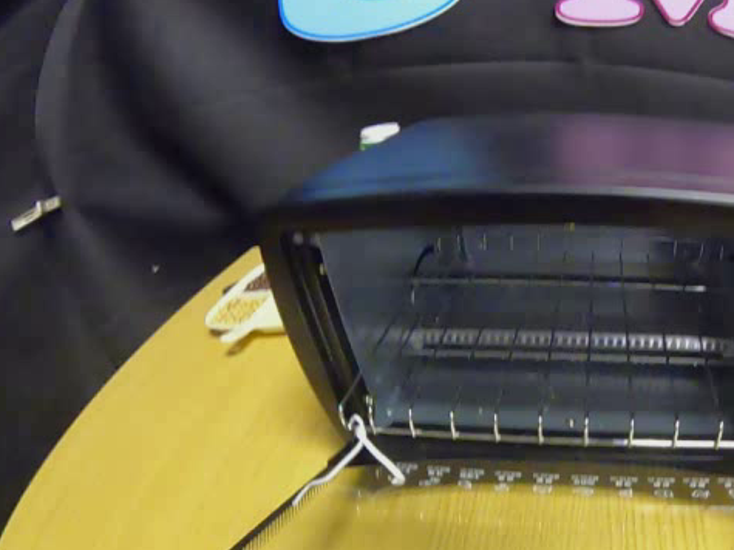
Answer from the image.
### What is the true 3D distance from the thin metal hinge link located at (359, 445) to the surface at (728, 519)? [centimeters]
The surface at (728, 519) lies at a distance from the thin metal hinge link located at (359, 445) of about 21.4 centimeters.

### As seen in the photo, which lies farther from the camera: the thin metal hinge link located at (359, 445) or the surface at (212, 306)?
In this photo, of the thin metal hinge link located at (359, 445) and the surface at (212, 306), the more distant one is the surface at (212, 306).

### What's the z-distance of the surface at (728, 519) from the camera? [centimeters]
The camera is separated from the surface at (728, 519) by 18.7 centimeters.

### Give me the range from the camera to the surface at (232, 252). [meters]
The distance between the lens and the surface at (232, 252) is 0.909 meters.

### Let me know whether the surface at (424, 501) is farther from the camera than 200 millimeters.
Yes

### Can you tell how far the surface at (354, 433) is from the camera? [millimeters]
Relative to the camera, the surface at (354, 433) sits at a depth of 265 millimeters.

